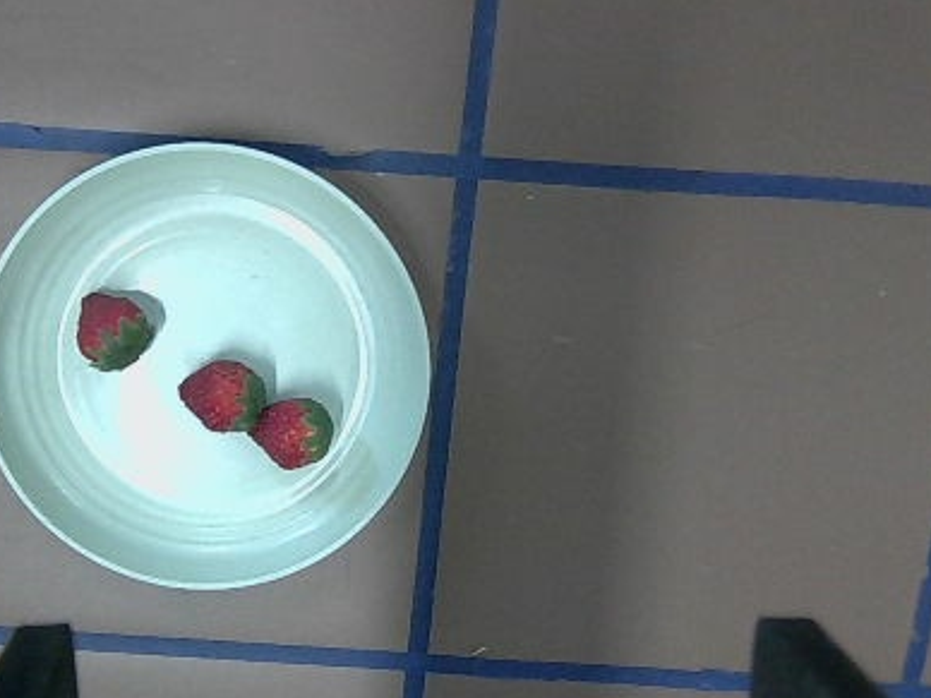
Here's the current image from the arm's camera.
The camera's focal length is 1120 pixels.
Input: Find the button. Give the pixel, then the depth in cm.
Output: button not found
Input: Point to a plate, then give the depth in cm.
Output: (49,471), 50 cm
